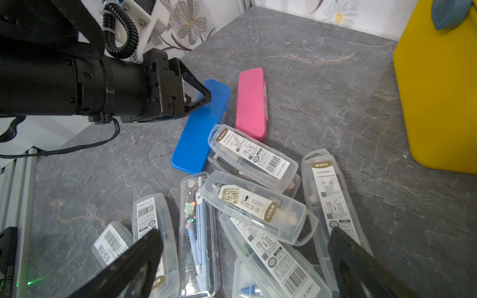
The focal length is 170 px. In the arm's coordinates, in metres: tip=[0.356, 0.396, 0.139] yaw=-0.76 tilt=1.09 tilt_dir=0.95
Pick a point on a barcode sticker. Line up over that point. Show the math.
Barcode sticker: at (292, 277)
Spot straight below the gripper: (264, 253)
Gap right in the image ≈ 0.024 m
Gap up in the image ≈ -0.018 m
Image right, in the arm's axes = (cos(yaw), sin(yaw)) = (cos(-0.76), sin(-0.76)) = (0.725, -0.689)
Image up, in the arm's axes = (-sin(yaw), cos(yaw)) = (0.689, 0.725)
Move = gap right × image right + gap up × image up = 0.024 × (0.725, -0.689) + (-0.018) × (0.689, 0.725) = (0.005, -0.030) m
New position = tip + move = (0.356, 0.396) + (0.005, -0.030) = (0.361, 0.366) m
Distance to move = √(0.005² + (-0.030)²) = 0.030 m
Lined up to begin with (within 0.02 m)? 0.030 ≥ 0.02, so no
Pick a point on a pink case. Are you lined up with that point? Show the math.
Pink case: at (252, 118)
Spot straight below the gripper: (264, 253)
Gap right in the image ≈ -0.010 m
Gap up in the image ≈ 0.182 m
Image right, in the arm's axes = (cos(yaw), sin(yaw)) = (cos(-0.76), sin(-0.76)) = (0.725, -0.689)
Image up, in the arm's axes = (-sin(yaw), cos(yaw)) = (0.689, 0.725)
Move = gap right × image right + gap up × image up = -0.010 × (0.725, -0.689) + 0.182 × (0.689, 0.725) = (0.118, 0.139) m
New position = tip + move = (0.356, 0.396) + (0.118, 0.139) = (0.474, 0.535) m
Distance to move = √(0.118² + 0.139²) = 0.182 m
Lined up (within 0.02 m)? 0.182 ≥ 0.02, so no
